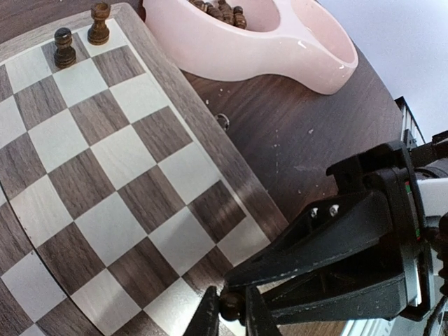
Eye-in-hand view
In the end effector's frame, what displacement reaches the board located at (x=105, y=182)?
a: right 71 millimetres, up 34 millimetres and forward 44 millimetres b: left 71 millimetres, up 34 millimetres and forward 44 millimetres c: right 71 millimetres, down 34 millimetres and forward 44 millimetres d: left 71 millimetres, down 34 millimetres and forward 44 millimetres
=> b: left 71 millimetres, up 34 millimetres and forward 44 millimetres
